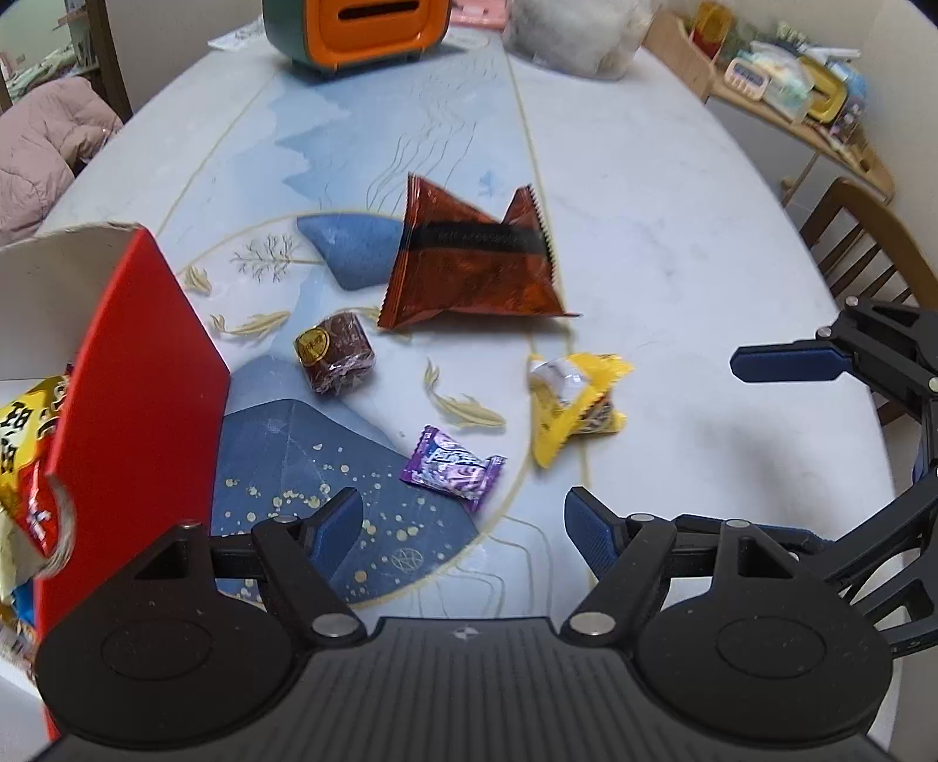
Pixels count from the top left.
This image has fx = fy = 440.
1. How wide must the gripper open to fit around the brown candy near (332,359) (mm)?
~34 millimeters
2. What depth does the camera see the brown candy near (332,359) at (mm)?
~194 millimeters
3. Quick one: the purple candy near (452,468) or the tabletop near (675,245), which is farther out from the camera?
The tabletop
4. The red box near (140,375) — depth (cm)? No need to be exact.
~12 centimeters
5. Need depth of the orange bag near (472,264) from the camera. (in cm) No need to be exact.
~21 centimeters
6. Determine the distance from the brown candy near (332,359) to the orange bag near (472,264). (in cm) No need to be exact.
~8 centimeters
